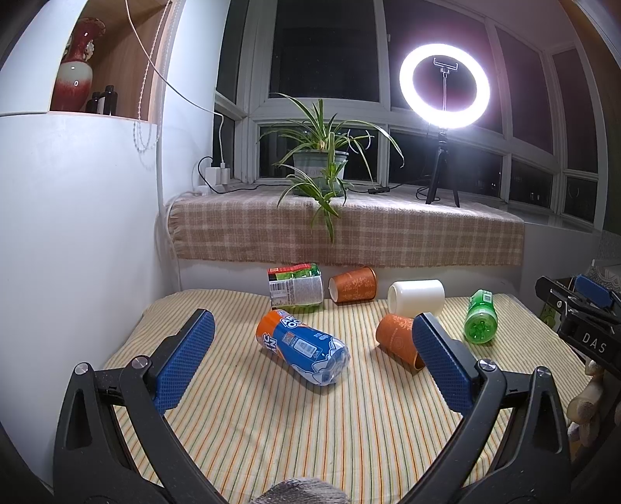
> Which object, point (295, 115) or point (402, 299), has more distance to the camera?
point (295, 115)
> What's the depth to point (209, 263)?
0.511 meters
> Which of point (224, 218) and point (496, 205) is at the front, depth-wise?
point (224, 218)
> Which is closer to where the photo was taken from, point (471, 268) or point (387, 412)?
point (387, 412)
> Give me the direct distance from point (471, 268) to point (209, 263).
0.637 meters
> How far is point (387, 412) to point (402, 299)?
0.206 meters
